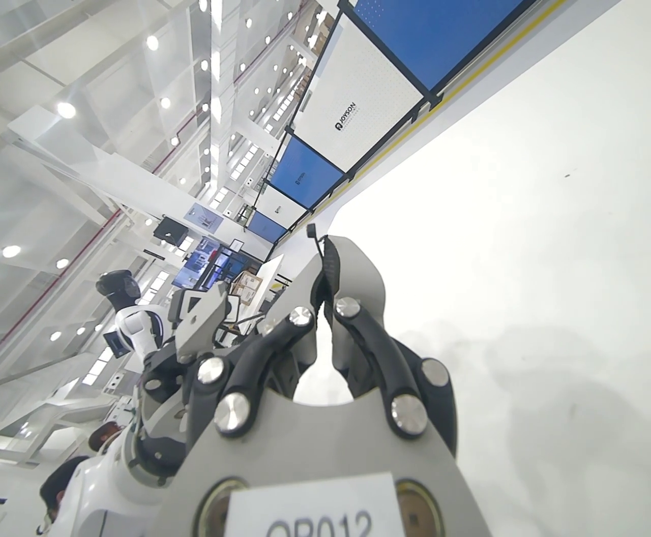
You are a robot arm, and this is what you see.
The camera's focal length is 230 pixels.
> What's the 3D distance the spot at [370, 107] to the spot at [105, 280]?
Roughly 2.32 m.
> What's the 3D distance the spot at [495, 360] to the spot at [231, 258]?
Roughly 4.14 m.
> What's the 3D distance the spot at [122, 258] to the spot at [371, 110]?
Roughly 5.45 m.
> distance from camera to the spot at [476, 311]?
Roughly 0.20 m.
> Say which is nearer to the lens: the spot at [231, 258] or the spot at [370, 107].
The spot at [370, 107].
